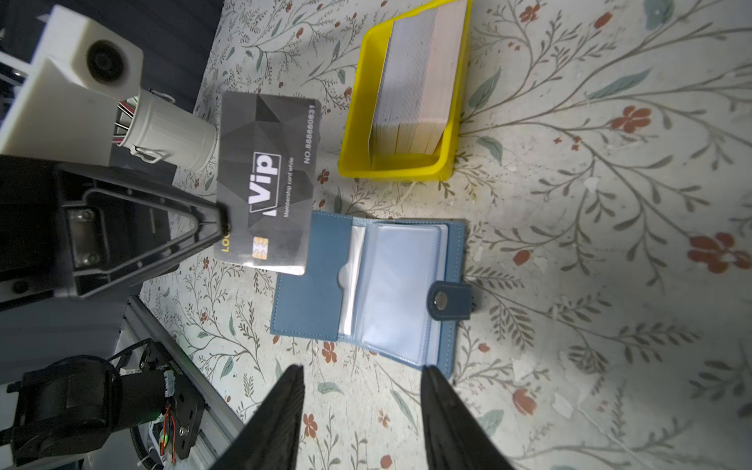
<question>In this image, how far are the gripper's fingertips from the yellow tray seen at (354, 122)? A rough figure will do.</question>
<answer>20 cm</answer>
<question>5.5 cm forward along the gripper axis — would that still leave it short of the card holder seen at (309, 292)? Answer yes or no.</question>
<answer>yes</answer>
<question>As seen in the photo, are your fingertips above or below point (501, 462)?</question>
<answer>above</answer>
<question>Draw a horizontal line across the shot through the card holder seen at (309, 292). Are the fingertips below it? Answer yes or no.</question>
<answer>yes</answer>
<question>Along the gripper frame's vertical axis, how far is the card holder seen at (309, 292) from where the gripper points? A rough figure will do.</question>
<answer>down 6 cm</answer>
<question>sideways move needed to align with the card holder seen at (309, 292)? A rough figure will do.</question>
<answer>left 5 cm</answer>
